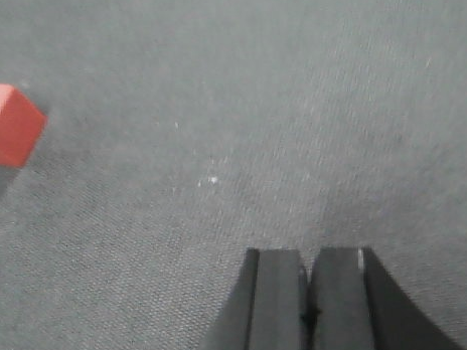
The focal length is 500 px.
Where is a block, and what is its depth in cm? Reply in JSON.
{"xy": [11, 127], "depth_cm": 28.0}
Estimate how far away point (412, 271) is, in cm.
24.2
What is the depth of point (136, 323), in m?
0.238
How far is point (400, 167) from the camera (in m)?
0.268
